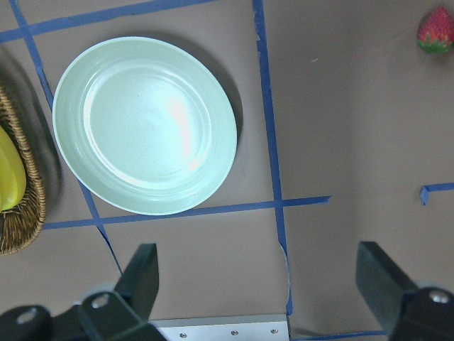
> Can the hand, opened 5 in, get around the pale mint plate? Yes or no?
no
